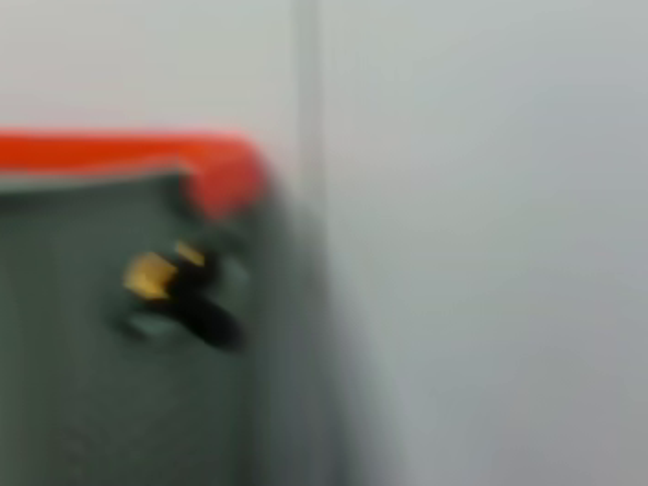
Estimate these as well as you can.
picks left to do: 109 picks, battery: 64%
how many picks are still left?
there are 109 picks left to do.
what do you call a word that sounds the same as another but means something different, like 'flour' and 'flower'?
that's called a homophone.
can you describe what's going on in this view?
it's a very blurry close shot. on the left there's a dark grey shape, maybe a bin or box, with an orange-red rim and a little black and yellow object against it. the rest is mostly a plain pale grey surface with a faint vertical line.
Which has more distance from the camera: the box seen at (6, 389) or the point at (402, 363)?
point at (402, 363)
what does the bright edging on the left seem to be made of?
probably plastic
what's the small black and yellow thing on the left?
it's too blurry to say for sure, just a small dark object with a couple of yellow parts.
